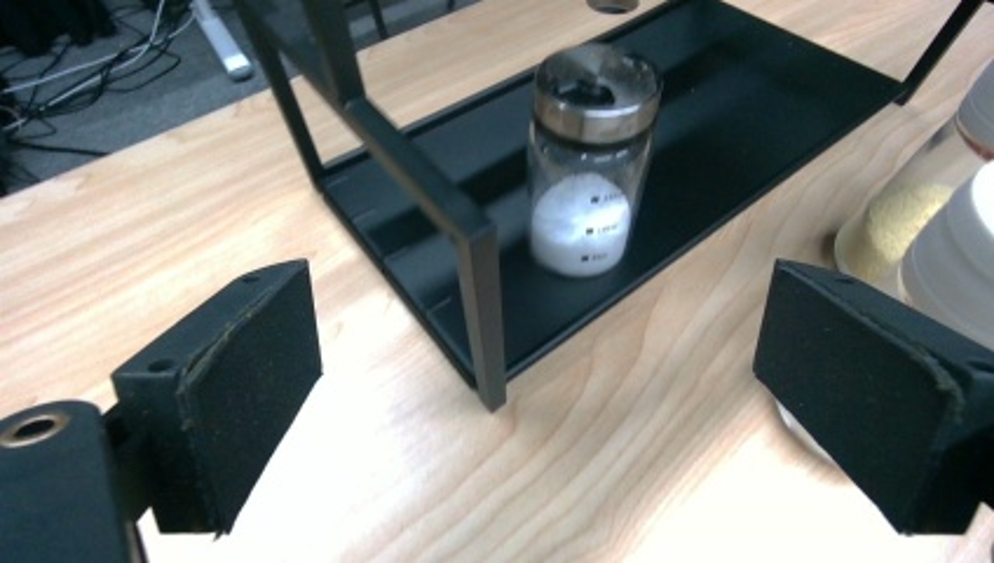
The real width of the shaker near (x=582, y=160) is roughly 5.5 cm.
Tip to tip, the shaker near (x=582, y=160) measures about 10.7 cm.
